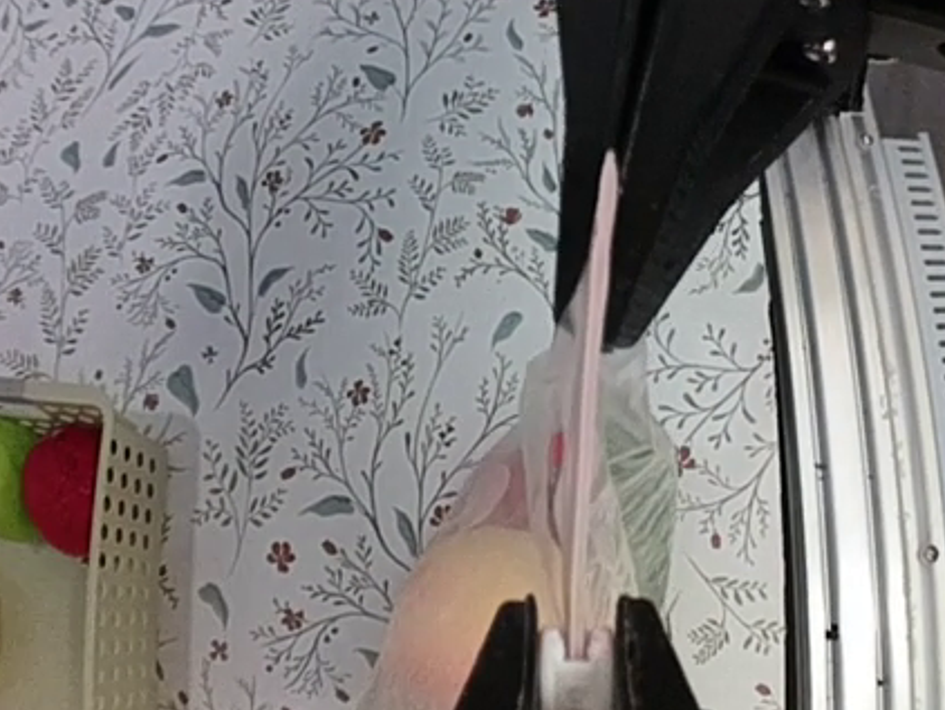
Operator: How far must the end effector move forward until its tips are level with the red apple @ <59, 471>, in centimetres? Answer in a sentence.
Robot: In the gripper's forward direction, the gap from the tips to the red apple @ <59, 471> measures 17.8 centimetres.
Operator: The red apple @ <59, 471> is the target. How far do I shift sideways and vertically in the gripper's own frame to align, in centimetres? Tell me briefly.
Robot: Move 26.8 centimetres left and 15.9 centimetres down.
